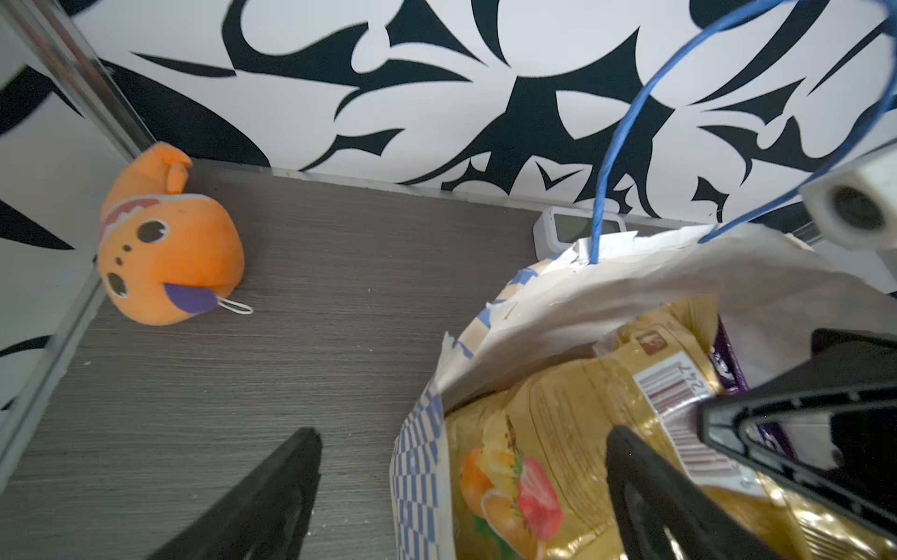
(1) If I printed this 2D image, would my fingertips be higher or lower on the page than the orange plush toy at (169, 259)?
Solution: Lower
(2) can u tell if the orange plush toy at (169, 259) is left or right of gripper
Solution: Left
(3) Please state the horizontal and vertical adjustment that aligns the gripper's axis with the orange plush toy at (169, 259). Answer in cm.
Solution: 25.6 cm to the left, 3.0 cm down
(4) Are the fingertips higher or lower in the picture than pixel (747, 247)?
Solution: Lower
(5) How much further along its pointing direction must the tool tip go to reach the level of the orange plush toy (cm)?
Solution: 19.0 cm
